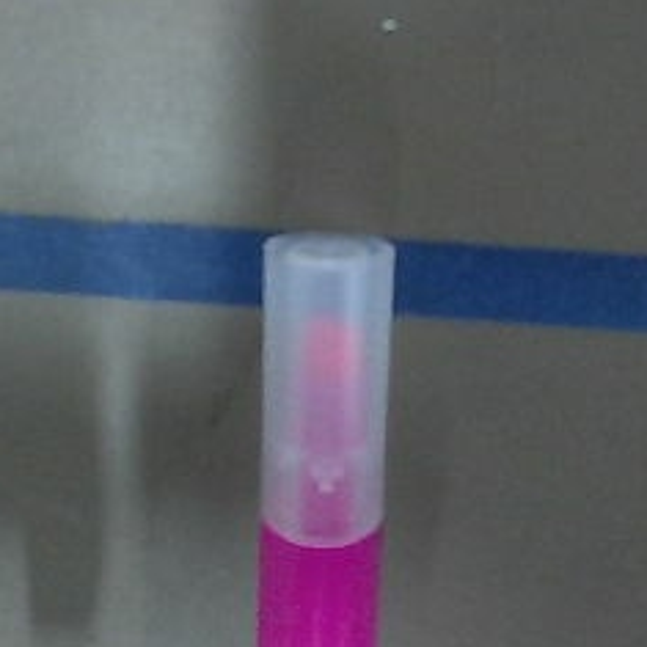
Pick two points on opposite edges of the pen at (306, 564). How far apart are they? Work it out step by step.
Real size ≈ 1.5 cm
Opposite edges: (261, 563), (379, 566)
Size in the image = √((379 - 261)² + (566 - 563)²) = 118 px
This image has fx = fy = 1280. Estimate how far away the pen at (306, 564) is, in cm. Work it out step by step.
Depth = focal length × real size / size in the image = 1280 × 1.5 / 118 = 16.3 cm
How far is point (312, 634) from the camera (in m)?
0.16
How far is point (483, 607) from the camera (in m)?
0.17
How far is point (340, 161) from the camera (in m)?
0.16
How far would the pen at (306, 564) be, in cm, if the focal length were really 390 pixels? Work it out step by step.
Depth = focal length × real size / size in the image = 390 × 1.5 / 118 = 5.0 cm
